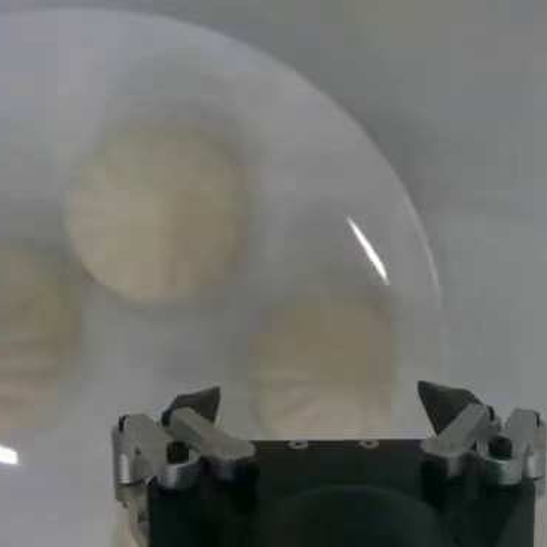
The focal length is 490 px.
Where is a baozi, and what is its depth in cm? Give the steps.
Pixel: (323, 364)
Edges: (251, 367), (393, 367)
Apparent span = 393 − 251 = 142 px
Actual span ≈ 8.0 cm
Distance from the camera = focal length × actual span / apparent span = 490 × 8.0 / 142 = 27.6 cm
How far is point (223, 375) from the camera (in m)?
0.248
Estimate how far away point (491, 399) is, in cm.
31.2
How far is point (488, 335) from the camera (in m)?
0.311
